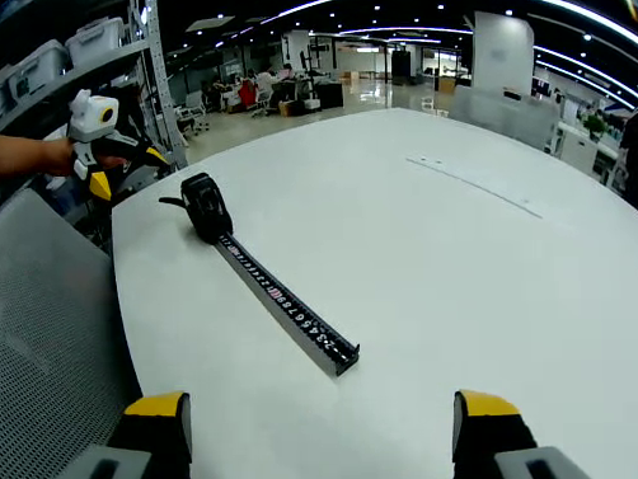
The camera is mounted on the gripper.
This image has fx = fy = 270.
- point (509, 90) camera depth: 379.5 centimeters
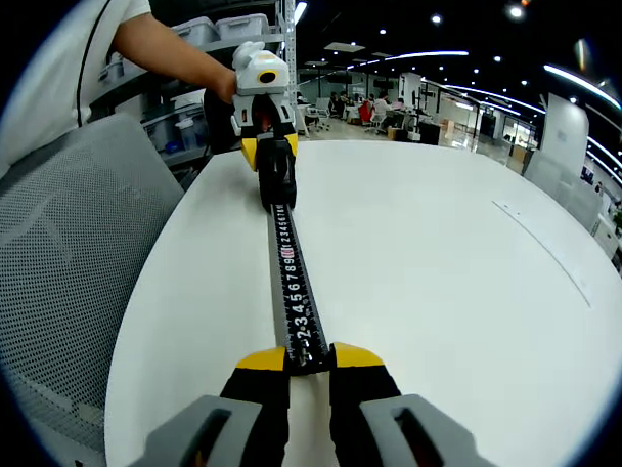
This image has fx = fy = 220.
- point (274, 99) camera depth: 28.3 centimeters
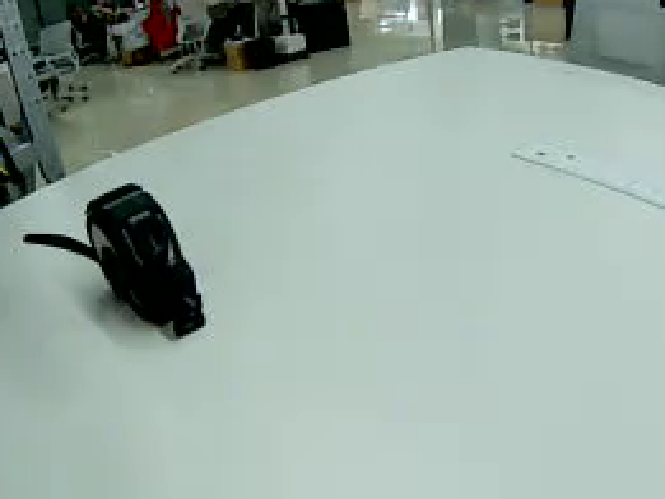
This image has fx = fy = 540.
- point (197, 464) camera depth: 25.1 centimeters
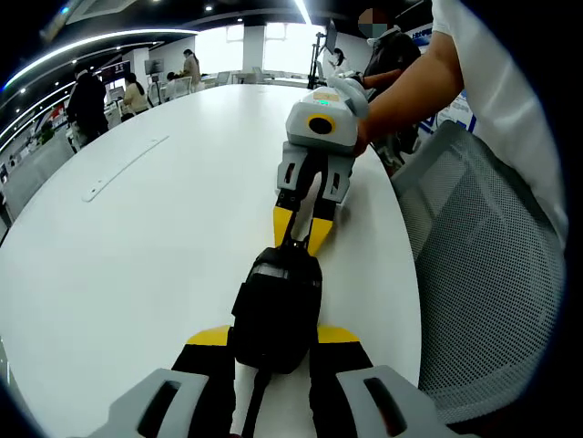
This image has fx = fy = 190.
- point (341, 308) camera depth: 17.4 centimeters
